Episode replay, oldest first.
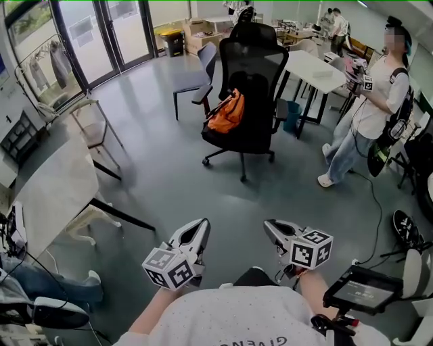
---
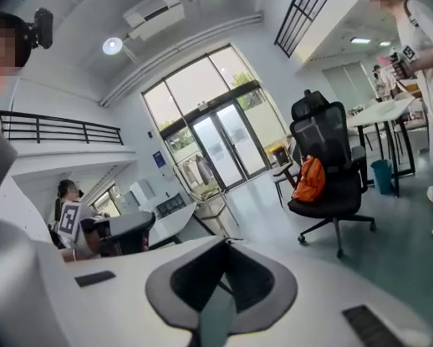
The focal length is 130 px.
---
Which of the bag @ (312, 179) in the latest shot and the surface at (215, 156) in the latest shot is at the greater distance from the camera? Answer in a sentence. I think the surface at (215, 156) in the latest shot.
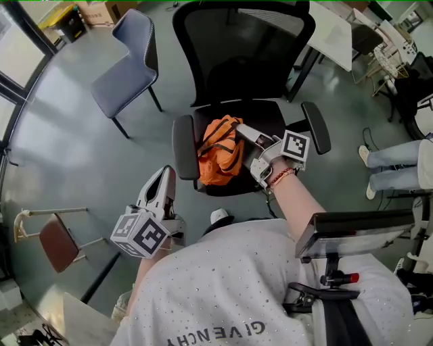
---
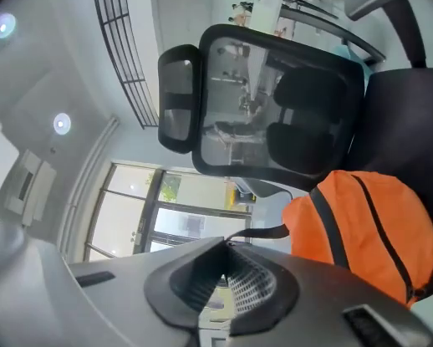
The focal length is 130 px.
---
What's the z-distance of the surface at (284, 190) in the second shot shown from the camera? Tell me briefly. Roughly 6.7 ft.
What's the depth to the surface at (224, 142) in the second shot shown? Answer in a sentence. It's roughly 12.4 ft from the lens.
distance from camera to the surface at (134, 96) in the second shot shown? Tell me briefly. 11.6 ft or so.
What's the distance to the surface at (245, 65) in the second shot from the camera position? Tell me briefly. Close to 10.8 ft.
